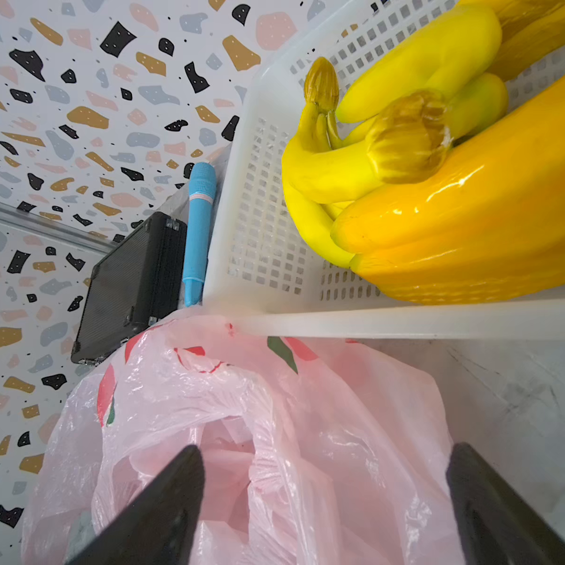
Input: Which is the shorter reach from the fingertips, the white perforated plastic basket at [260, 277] or the pink plastic bag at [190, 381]?
Output: The pink plastic bag.
